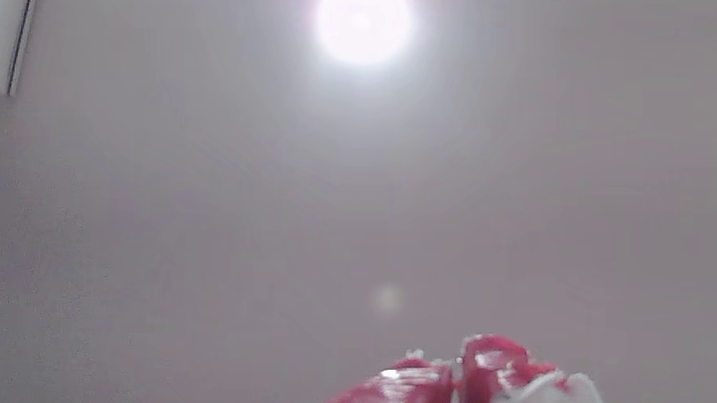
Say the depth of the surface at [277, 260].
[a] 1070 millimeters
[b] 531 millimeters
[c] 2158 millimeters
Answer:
[b]
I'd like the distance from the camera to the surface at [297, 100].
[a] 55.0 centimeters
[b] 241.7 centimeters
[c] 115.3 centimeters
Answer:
[a]
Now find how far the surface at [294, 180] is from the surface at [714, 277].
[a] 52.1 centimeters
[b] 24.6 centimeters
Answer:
[b]
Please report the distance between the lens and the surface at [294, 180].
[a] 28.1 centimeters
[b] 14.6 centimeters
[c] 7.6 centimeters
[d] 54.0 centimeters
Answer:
[d]
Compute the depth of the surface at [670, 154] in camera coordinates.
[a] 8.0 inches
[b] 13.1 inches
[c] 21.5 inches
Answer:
[c]
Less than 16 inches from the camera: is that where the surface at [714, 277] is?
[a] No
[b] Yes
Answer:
[a]
